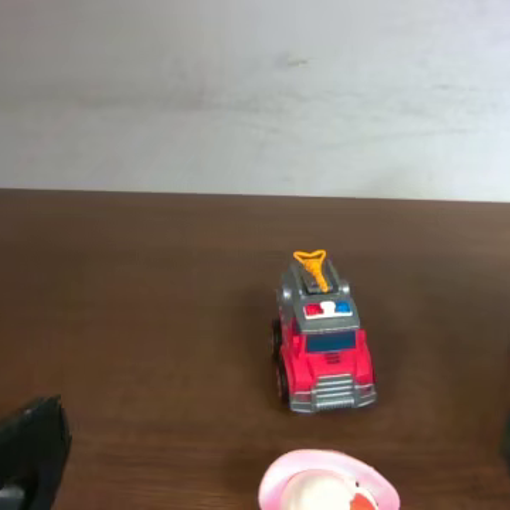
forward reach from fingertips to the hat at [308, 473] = 8.1 cm
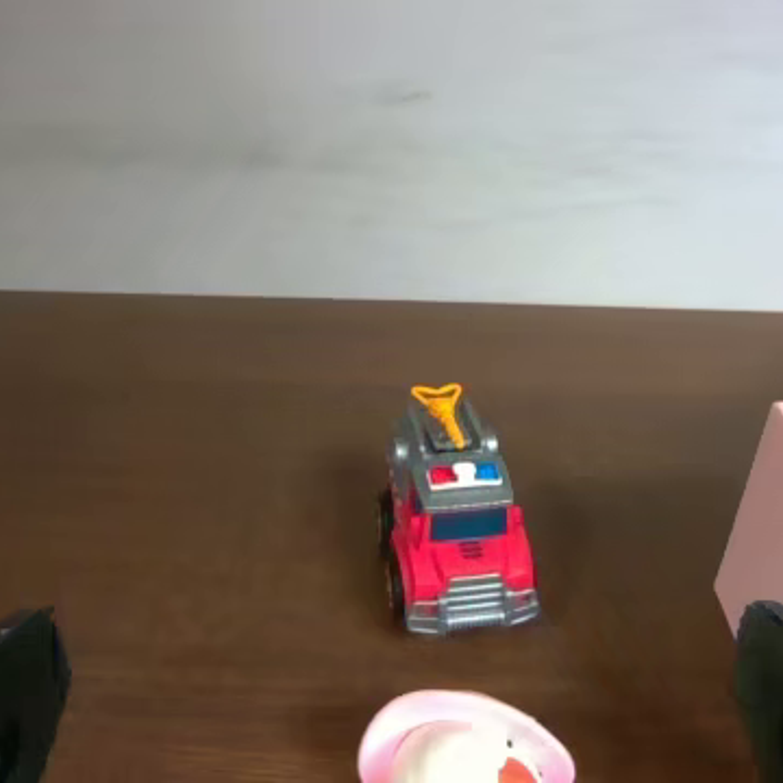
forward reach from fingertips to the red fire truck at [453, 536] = 17.0 cm
